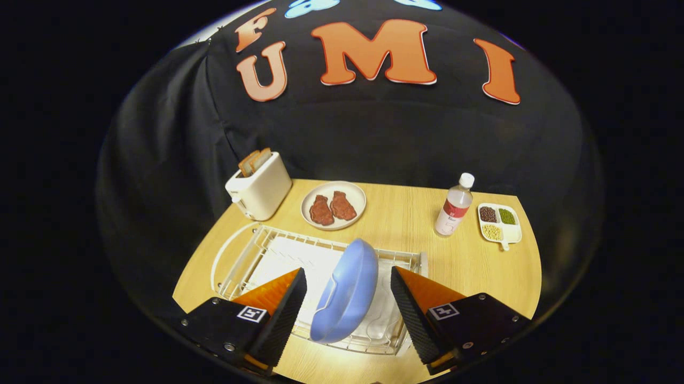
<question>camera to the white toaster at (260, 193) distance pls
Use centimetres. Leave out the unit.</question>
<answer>46.0</answer>
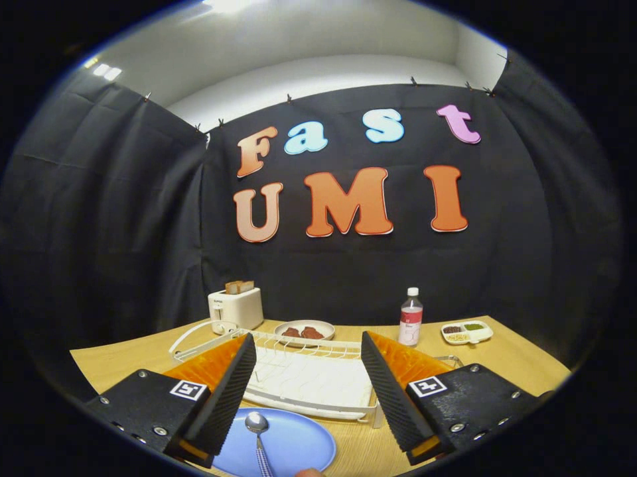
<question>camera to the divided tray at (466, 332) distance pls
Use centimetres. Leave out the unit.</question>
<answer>44.1</answer>
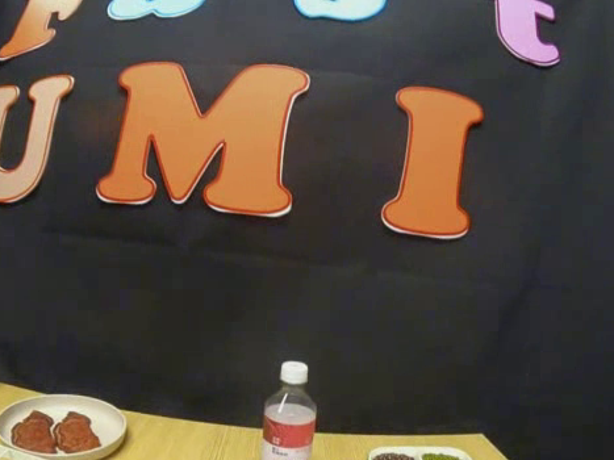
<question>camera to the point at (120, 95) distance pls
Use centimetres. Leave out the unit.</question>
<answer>68.2</answer>
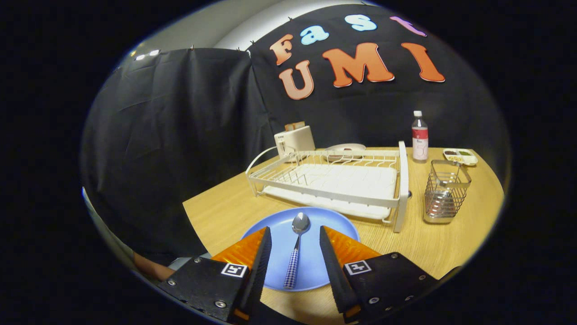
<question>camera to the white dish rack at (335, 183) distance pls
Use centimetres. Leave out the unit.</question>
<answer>38.8</answer>
